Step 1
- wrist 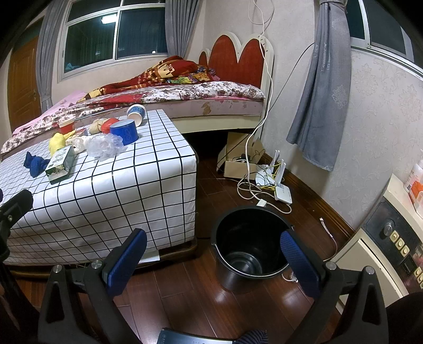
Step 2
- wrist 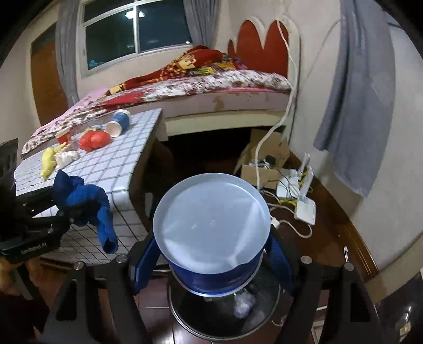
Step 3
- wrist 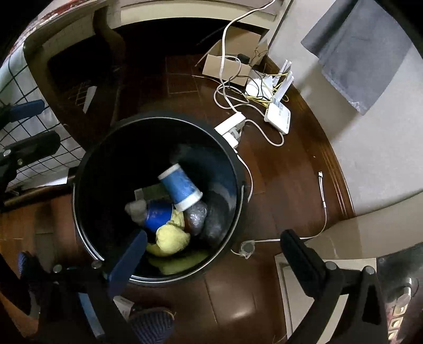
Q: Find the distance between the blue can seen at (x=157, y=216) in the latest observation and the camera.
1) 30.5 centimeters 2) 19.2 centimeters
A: 1) 30.5 centimeters
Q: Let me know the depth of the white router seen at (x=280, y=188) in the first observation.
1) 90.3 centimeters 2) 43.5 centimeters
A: 1) 90.3 centimeters
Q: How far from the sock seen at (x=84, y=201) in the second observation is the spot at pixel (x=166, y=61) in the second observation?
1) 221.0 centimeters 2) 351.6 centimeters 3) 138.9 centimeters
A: 1) 221.0 centimeters
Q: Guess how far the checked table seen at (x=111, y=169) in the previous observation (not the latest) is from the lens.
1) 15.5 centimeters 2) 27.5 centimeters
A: 2) 27.5 centimeters
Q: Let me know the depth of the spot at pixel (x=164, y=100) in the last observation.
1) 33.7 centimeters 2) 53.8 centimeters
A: 2) 53.8 centimeters
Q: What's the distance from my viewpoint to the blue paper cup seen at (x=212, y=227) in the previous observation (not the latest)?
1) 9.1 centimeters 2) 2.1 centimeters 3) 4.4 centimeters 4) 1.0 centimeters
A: 1) 9.1 centimeters
